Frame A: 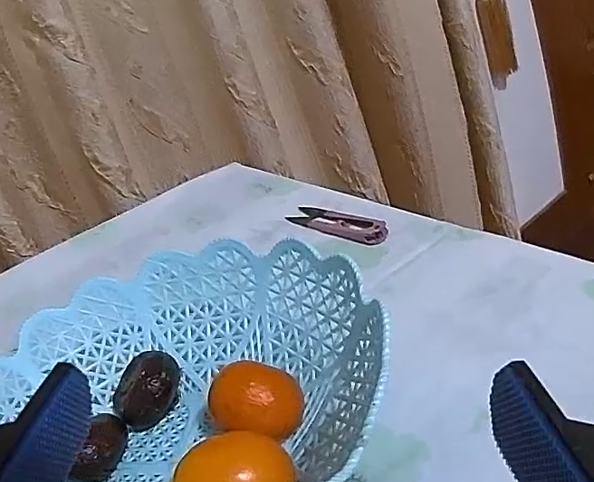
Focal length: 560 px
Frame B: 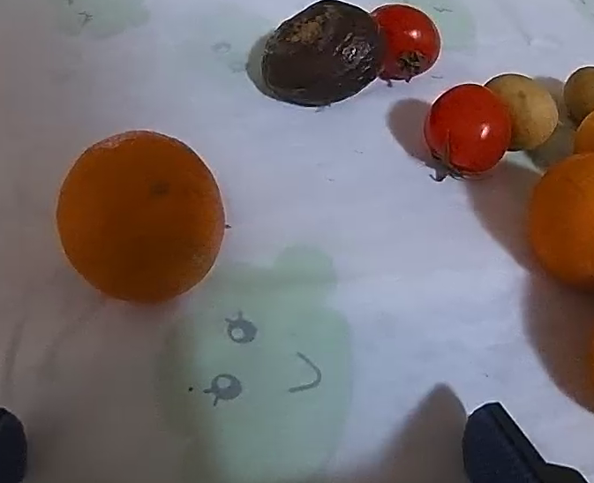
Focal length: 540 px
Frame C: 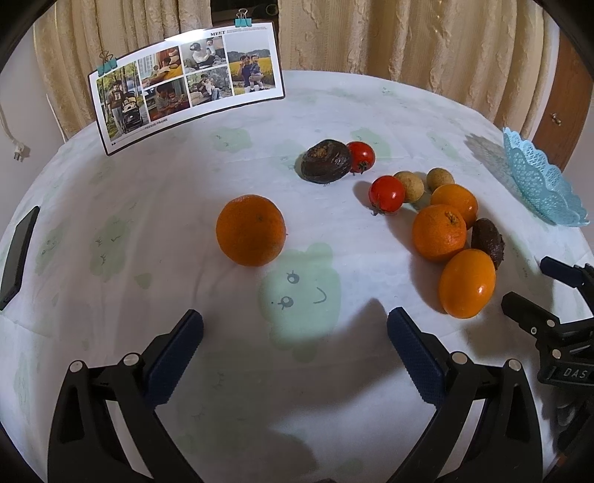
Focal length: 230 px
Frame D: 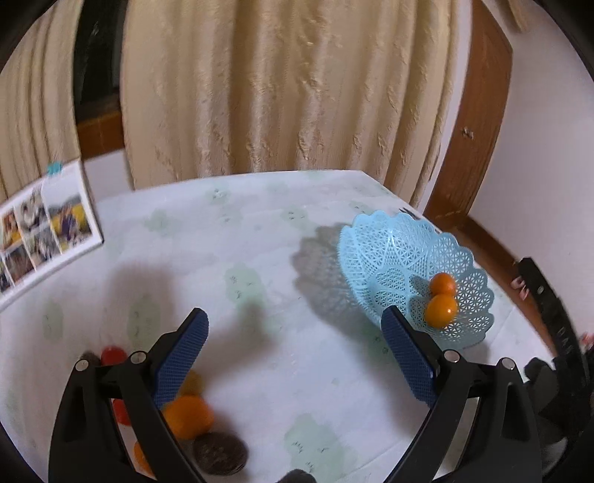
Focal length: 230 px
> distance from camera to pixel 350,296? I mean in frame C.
Roughly 12 centimeters.
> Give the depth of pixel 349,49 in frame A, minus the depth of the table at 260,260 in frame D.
60 centimeters.
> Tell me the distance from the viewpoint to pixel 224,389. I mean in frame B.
Roughly 12 centimeters.
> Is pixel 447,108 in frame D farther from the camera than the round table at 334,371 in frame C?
Yes.
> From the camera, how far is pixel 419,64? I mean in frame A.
Roughly 88 centimeters.
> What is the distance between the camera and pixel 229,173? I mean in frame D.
Roughly 70 centimeters.
